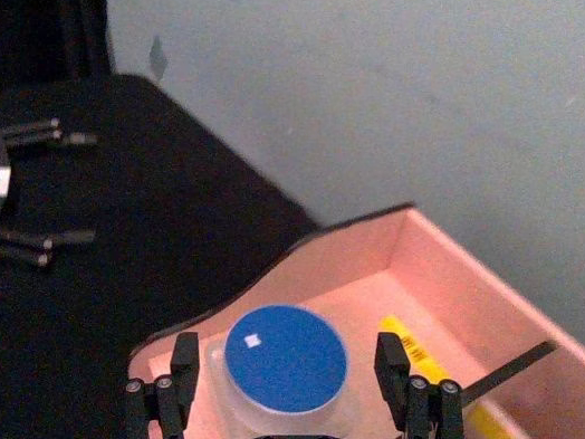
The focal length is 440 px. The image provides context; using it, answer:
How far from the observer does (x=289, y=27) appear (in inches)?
16.70

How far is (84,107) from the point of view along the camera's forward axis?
2.080 feet

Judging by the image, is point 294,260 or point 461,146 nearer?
point 294,260

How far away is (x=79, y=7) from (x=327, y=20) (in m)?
0.59

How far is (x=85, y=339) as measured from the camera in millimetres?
338

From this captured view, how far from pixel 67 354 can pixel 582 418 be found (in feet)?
1.07

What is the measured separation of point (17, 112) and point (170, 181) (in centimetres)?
28.8

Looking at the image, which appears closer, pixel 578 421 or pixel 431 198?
pixel 578 421

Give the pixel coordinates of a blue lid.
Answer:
(285,358)

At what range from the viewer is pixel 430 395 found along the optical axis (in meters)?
0.14

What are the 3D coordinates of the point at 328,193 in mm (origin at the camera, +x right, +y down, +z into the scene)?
(38, -27, 464)

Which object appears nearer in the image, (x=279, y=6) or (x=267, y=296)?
(x=267, y=296)

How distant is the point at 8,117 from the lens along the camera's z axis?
23.26 inches

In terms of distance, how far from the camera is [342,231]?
26.4 centimetres

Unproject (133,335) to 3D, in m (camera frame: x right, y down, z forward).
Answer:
(-0.127, 0.093, 0.347)

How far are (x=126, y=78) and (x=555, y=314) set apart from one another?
698 millimetres

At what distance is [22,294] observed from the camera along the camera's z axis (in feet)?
1.18

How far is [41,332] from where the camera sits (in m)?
0.34
